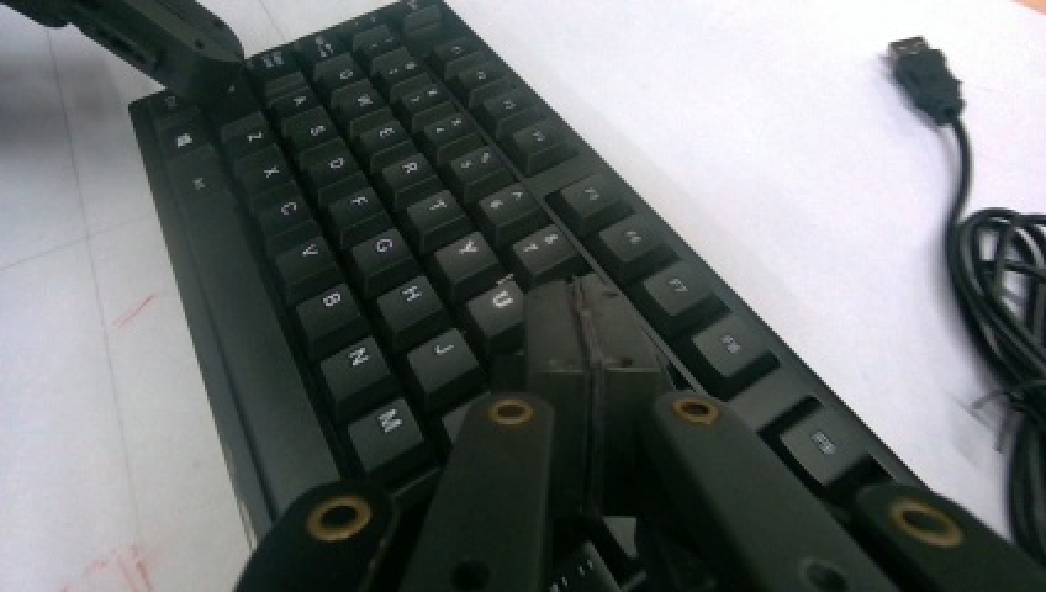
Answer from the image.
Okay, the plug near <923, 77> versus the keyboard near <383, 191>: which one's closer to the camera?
the keyboard

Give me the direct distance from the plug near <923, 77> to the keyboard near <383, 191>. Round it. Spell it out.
twenty-one centimetres

